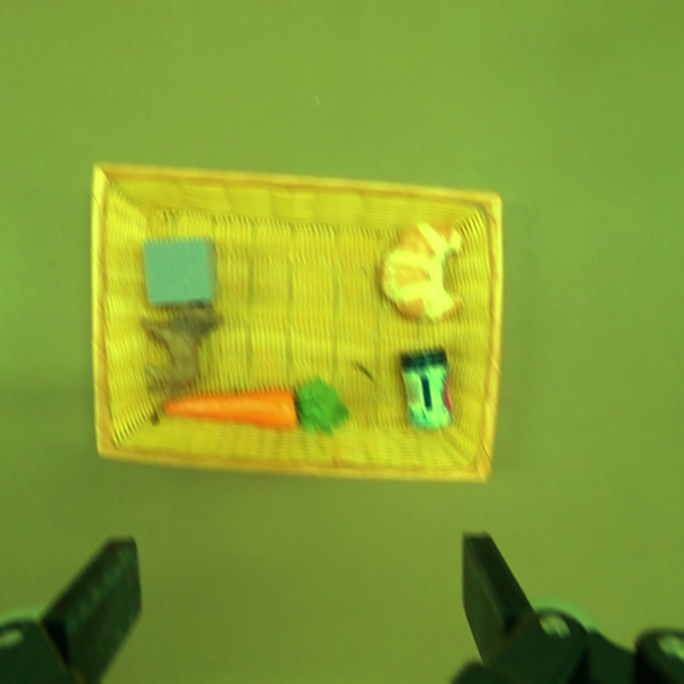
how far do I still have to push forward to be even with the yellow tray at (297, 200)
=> 15.1 inches
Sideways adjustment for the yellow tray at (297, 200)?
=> Left: 1.0 inches
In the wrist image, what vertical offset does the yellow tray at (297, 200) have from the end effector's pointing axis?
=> Up: 6.1 inches
